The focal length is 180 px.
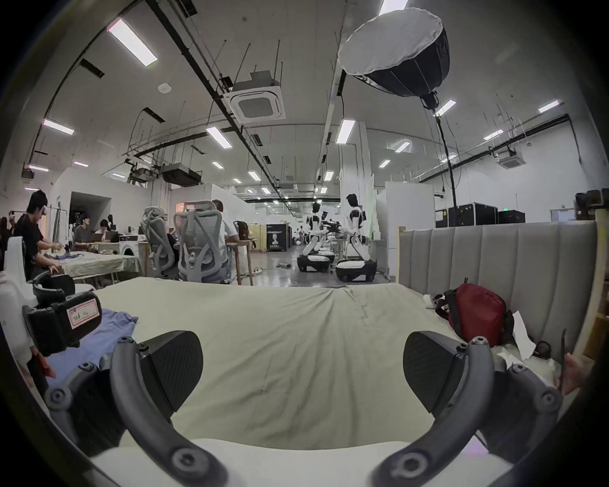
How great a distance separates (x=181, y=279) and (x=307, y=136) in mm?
6417

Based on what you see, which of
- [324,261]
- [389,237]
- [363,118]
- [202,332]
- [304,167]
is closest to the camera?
[202,332]

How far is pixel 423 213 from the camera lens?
9.209 feet

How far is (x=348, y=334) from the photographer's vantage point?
515mm

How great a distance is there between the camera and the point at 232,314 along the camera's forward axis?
653 mm

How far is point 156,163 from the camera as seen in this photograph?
5.203 meters

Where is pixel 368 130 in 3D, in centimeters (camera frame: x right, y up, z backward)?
(243.7, 435.2, -576.8)

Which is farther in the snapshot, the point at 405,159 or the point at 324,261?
the point at 405,159

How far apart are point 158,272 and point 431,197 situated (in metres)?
4.345

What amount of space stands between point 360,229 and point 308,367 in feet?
9.442

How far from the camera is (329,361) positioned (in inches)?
15.33

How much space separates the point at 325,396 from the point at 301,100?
19.786 feet

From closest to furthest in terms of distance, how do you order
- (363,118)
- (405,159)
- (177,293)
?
(177,293)
(363,118)
(405,159)

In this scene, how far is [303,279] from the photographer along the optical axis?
3.318 meters

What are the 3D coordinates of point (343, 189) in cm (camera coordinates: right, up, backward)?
(132.4, 187.7, -592.5)

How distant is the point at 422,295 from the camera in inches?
30.91

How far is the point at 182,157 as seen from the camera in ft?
18.820

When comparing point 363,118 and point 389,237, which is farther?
point 363,118

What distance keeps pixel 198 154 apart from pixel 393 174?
26.536ft

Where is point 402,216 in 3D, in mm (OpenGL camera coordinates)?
(1730, 488, -2888)

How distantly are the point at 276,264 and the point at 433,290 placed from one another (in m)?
4.343

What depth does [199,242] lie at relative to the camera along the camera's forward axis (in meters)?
1.454

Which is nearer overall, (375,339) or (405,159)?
(375,339)
